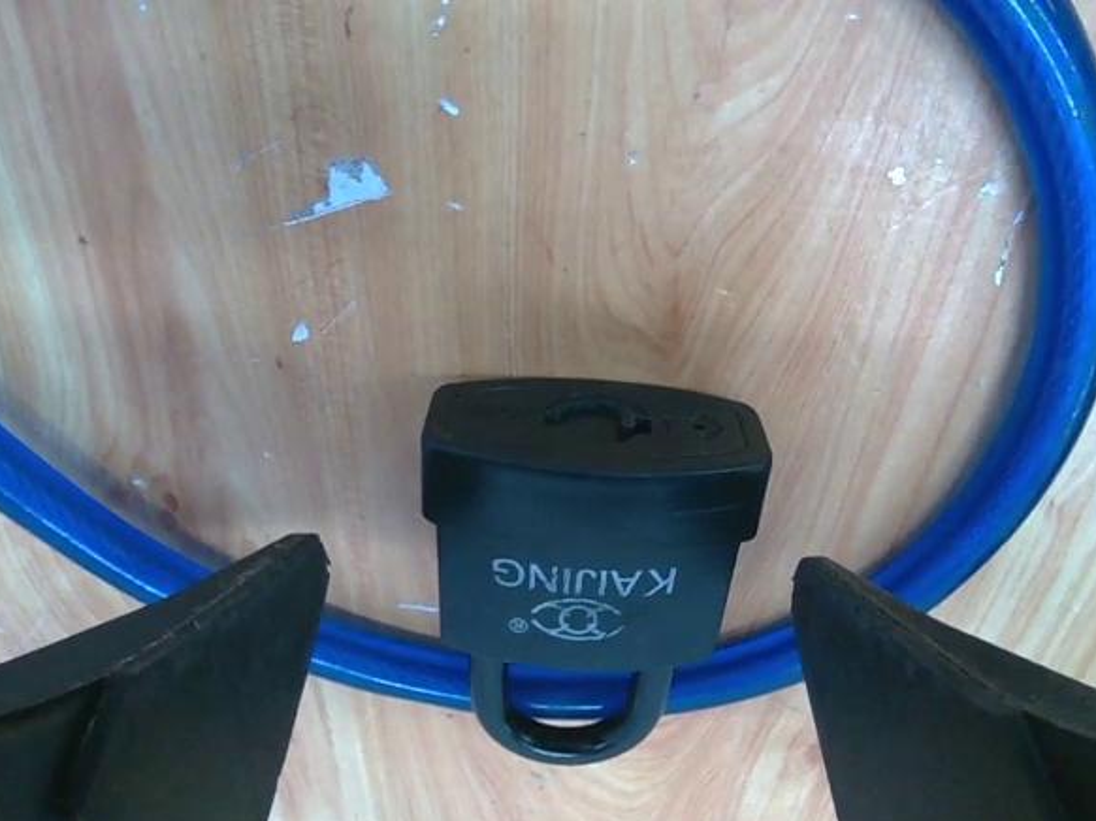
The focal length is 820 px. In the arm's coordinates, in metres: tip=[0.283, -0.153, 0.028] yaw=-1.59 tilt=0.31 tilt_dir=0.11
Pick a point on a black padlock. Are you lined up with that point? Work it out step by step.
Black padlock: pixel (594, 479)
Spot straight below the gripper: (556, 561)
Error right in the image ≈ 0.006 m
Error up in the image ≈ 0.026 m
Image right, in the arm's axes = (cos(yaw), sin(yaw)) = (cos(-1.59), sin(-1.59)) = (-0.019, -1.000)
Image up, in the arm's axes = (-sin(yaw), cos(yaw)) = (1.000, -0.019)
Move = error right · image right + error up · image up = 0.006 · (-0.019, -1.000) + 0.026 · (1.000, -0.019) = (0.026, -0.006) m
Goal = tip + move = (0.283, -0.153) + (0.026, -0.006) = (0.309, -0.159) m
Distance to move = √(0.026² + (-0.006)²) = 0.027 m
Lined up (within 0.02 m)? 0.027 ≥ 0.02, so no
